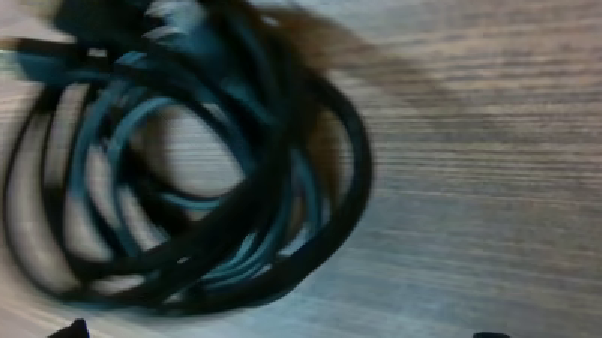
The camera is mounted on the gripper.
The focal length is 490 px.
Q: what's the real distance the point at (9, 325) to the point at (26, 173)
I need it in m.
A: 0.157m
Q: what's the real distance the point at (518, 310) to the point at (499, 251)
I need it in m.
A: 0.020m
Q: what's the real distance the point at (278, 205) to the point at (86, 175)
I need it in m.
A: 0.099m
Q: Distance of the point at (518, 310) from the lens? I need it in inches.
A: 6.0in
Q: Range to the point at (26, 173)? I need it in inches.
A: 11.1in
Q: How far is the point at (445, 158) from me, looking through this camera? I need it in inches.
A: 5.9in
